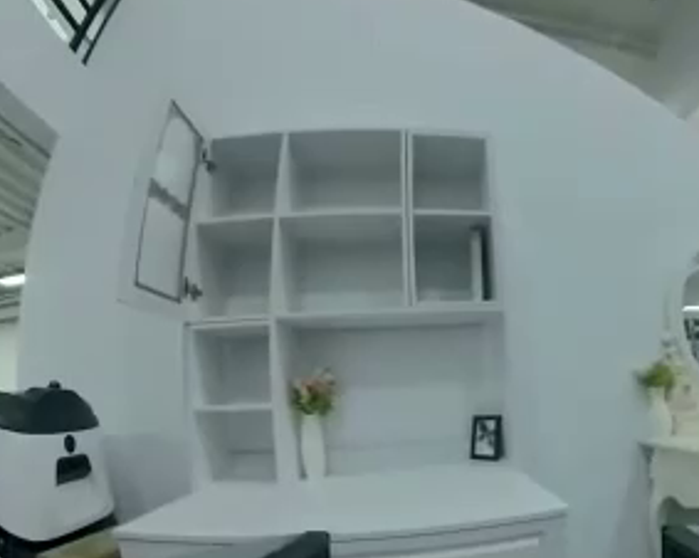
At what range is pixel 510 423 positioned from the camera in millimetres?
1057

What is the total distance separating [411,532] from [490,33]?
7.262 feet

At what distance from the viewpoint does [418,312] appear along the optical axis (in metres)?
1.12

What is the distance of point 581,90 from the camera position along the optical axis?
159.6cm

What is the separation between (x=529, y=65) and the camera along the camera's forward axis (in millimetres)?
1667

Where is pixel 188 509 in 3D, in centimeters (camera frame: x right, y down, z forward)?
(-45.3, 55.5, 88.7)

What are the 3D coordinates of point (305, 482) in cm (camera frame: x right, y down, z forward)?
(-17.6, 62.9, 112.3)

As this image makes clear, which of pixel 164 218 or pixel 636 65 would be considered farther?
pixel 636 65

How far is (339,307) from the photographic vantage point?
1399 mm

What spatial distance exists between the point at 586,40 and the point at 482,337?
5.10 metres

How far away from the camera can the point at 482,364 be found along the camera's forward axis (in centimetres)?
126.8

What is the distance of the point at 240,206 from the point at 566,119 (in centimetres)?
147.3

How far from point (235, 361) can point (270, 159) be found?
75.1cm

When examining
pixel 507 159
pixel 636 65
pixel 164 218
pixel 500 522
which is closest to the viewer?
pixel 500 522

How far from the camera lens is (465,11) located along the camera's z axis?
184.3 centimetres

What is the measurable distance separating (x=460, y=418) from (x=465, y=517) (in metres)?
0.60

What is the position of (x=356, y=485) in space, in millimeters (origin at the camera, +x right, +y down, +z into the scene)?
(-11, 605, 1035)

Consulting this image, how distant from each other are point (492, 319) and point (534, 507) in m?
0.68

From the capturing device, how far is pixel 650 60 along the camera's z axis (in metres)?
4.04

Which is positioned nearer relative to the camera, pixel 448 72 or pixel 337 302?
pixel 337 302

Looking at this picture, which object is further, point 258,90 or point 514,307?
point 258,90

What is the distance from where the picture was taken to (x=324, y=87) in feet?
5.65

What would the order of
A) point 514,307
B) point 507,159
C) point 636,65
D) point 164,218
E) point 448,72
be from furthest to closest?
1. point 636,65
2. point 448,72
3. point 507,159
4. point 514,307
5. point 164,218
